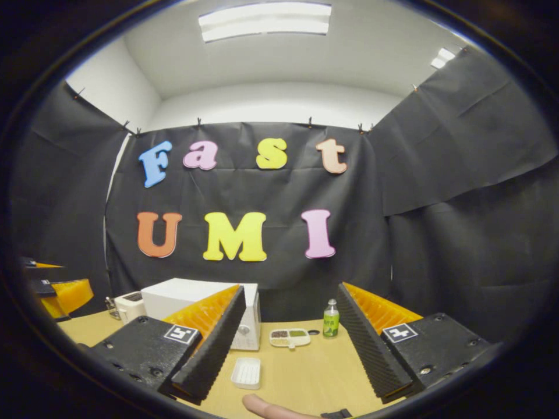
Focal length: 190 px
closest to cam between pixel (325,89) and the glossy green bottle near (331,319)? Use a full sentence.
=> Comparing how far pixel (325,89) and the glossy green bottle near (331,319) are from the camera, the nearer is the glossy green bottle near (331,319).
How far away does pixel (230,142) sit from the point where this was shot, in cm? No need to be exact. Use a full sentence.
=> In this image, the depth of pixel (230,142) is roughly 112 centimetres.
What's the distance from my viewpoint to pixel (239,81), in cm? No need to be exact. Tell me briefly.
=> The camera sees pixel (239,81) at a depth of 183 centimetres.
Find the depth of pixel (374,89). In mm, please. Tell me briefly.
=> The z-distance from the camera to pixel (374,89) is 1934 millimetres.
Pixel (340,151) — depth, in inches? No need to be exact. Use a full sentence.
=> In this image, the depth of pixel (340,151) is roughly 46 inches.
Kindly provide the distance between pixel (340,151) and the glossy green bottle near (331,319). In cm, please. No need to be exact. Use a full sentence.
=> Pixel (340,151) and the glossy green bottle near (331,319) sit about 112 centimetres from each other.
